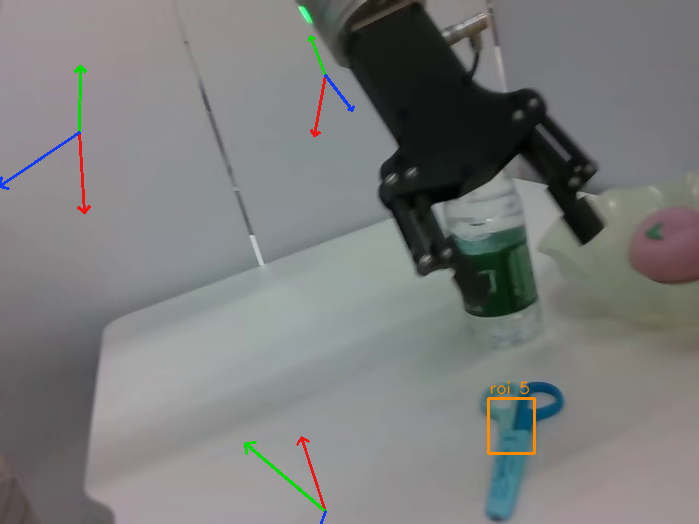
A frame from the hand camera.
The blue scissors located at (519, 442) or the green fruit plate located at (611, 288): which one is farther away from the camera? the green fruit plate
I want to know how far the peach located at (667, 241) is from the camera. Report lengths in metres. 0.532 m
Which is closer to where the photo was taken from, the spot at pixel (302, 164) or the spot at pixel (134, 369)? the spot at pixel (134, 369)
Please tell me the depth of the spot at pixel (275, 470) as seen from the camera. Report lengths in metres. 0.453 m
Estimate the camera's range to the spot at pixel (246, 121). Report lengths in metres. 0.865 m
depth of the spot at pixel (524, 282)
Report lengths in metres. 0.503 m
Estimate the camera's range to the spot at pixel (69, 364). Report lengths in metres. 0.880 m
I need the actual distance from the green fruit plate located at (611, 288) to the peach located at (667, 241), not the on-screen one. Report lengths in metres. 0.067 m
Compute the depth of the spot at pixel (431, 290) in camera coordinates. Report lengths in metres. 0.669 m
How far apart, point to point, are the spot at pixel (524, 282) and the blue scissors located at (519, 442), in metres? 0.144 m
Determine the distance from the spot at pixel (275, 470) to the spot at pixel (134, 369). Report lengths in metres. 0.293 m
